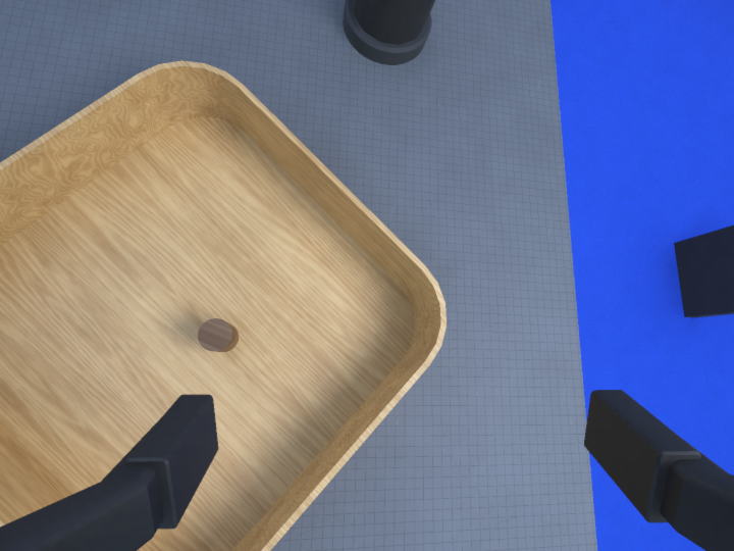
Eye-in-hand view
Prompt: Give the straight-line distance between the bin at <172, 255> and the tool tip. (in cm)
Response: About 28.4 cm straight-line.

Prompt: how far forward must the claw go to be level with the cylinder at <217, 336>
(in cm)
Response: Around 17.1 cm forward.

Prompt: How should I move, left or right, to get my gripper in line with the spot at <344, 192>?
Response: I'm going with left.

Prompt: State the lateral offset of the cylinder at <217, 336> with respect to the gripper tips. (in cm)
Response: About 11.5 cm to the left, I think.

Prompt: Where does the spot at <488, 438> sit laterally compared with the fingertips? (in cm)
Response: Best guess: 10.0 cm to the right.

